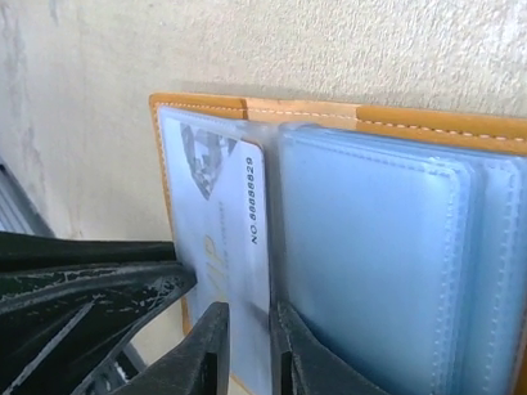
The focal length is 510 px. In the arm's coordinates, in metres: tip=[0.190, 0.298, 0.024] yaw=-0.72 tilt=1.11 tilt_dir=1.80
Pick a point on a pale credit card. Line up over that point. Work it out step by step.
Pale credit card: pixel (214, 167)
Where the gripper would land: (253, 311)
Error right in the image: about -0.014 m
Error up in the image: about 0.041 m
Image right, in the arm's axes = (cos(yaw), sin(yaw)) = (cos(-0.72), sin(-0.72)) = (0.752, -0.659)
Image up, in the arm's axes = (-sin(yaw), cos(yaw)) = (0.659, 0.752)
Move = error right * image right + error up * image up = -0.014 * (0.752, -0.659) + 0.041 * (0.659, 0.752) = (0.016, 0.040) m
Goal = tip + move = (0.190, 0.298) + (0.016, 0.040) = (0.206, 0.338) m
Length of the move = sqrt(0.016^2 + 0.040^2) = 0.043 m
Lined up already (within 0.02 m)? 0.043 >= 0.02, so no
